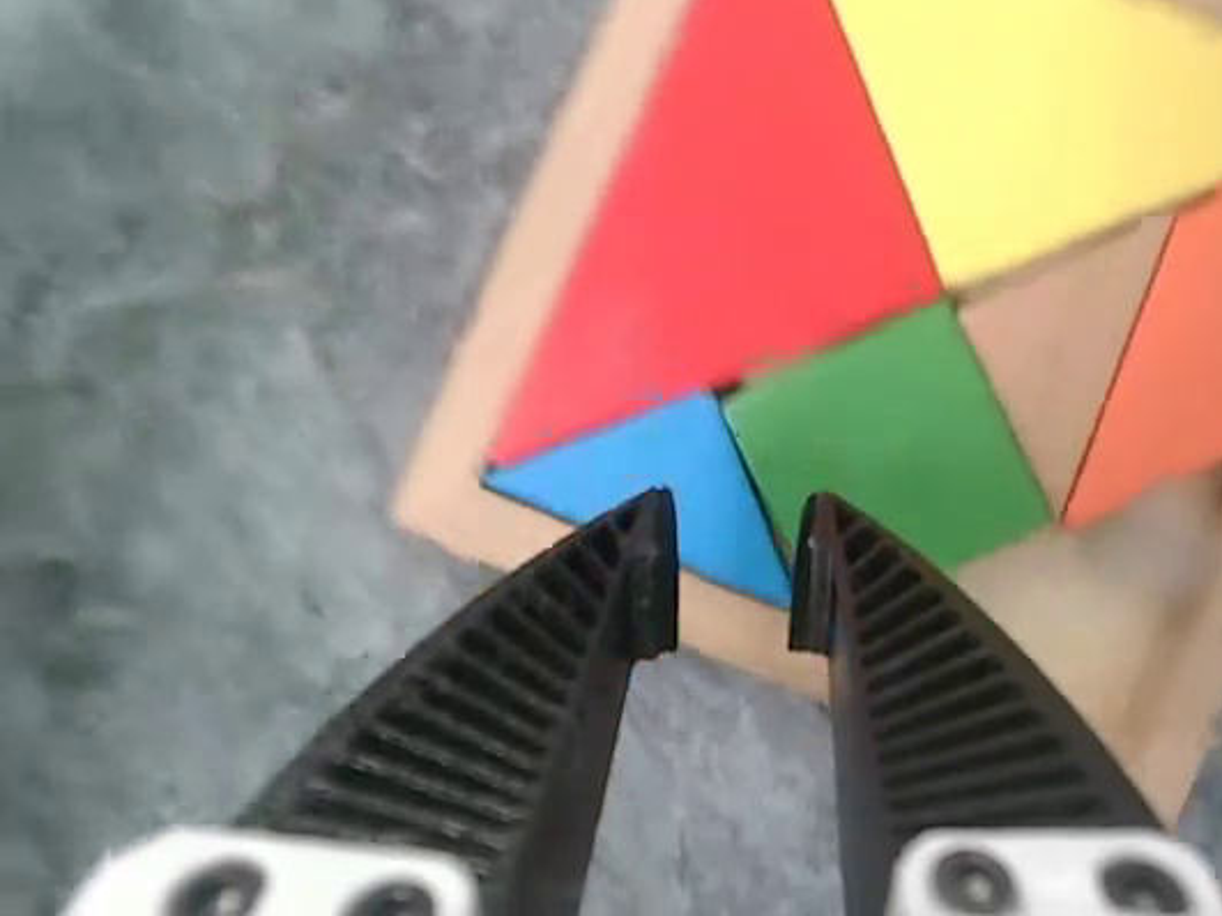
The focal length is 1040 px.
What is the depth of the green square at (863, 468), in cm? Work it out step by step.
True span: about 3.6 cm
Endpoints: (769, 509), (1001, 410)
Span in the image = sqrt((1001 - 769)^2 + (509 - 410)^2) = 252 px
Depth = focal length * true span / span in the image = 1040 * 3.6 / 252 = 14.9 cm
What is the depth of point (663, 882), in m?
0.16
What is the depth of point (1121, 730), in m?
0.16
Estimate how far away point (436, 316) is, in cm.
15.8
